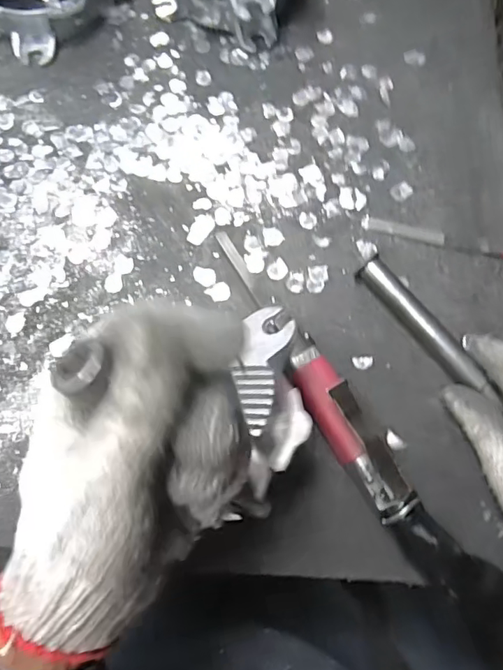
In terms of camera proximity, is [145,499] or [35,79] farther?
[35,79]

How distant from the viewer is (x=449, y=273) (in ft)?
1.43

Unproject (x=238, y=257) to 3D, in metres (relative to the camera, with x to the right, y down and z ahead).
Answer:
(-0.011, -0.064, 0.427)

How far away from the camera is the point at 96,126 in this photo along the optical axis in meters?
0.48

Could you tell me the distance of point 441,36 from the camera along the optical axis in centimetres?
51.0

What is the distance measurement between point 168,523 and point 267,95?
0.40 m

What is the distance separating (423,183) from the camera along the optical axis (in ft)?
1.52

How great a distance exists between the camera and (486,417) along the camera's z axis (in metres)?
0.37

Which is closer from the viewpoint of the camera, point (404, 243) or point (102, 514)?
point (102, 514)

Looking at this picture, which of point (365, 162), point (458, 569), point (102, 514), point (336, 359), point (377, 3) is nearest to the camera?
point (102, 514)

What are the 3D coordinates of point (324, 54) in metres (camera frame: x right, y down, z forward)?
(0.073, -0.281, 0.505)

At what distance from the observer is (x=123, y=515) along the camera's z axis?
196mm

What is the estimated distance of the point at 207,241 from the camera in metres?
0.44

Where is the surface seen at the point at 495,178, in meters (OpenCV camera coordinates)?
(0.216, -0.140, 0.464)

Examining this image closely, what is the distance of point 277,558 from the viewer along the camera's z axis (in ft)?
1.21

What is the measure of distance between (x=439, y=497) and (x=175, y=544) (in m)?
0.22

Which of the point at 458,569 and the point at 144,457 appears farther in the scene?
the point at 458,569

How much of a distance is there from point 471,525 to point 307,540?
0.12 metres

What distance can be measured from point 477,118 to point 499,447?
302mm

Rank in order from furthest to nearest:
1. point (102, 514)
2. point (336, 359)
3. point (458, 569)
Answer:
point (336, 359), point (458, 569), point (102, 514)

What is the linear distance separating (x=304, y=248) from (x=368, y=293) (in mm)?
66

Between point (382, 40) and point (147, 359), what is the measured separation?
483mm

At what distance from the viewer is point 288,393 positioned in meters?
0.34
